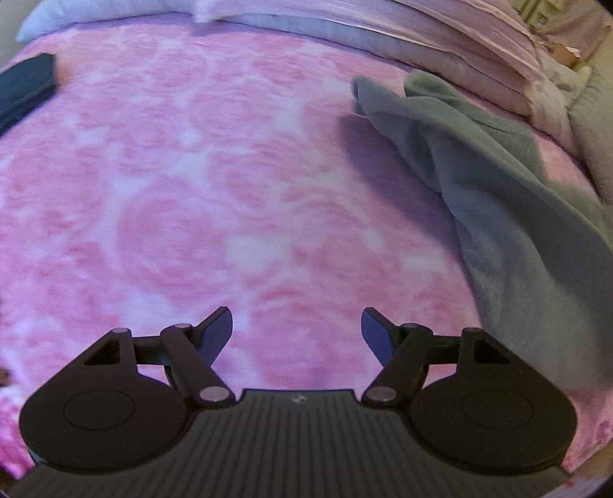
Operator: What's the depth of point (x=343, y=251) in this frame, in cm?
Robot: 25.9
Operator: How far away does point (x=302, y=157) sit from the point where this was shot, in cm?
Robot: 29.5
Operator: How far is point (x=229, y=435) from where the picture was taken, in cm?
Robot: 4.9
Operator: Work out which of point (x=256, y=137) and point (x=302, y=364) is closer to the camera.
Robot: point (x=302, y=364)
